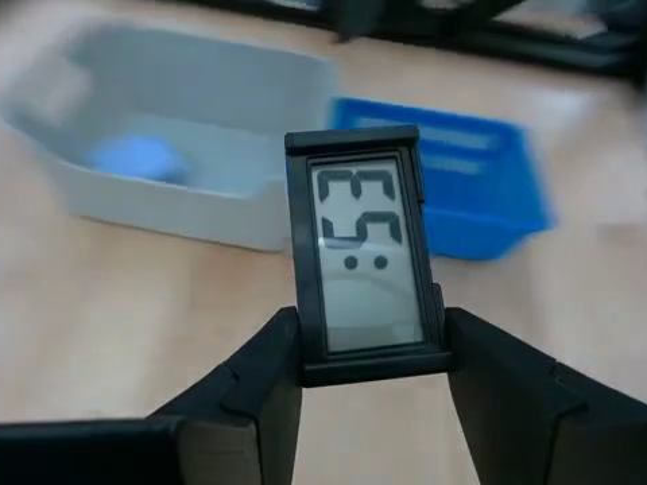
Is it point column 574, row 380 or point column 454, row 425 that's farther from the camera? Answer in a sentence.

Of point column 574, row 380 and point column 454, row 425, the more remote from the camera is point column 454, row 425.

Looking at this photo, what's the depth of point column 485, row 297? Answer in a sentence.

Point column 485, row 297 appears at a camera distance of 0.31 m.

Which of point column 169, row 391 and point column 522, row 112 is at the front, depth-wise? Answer in a sentence.

Between point column 169, row 391 and point column 522, row 112, the one more in the foreground is point column 169, row 391.

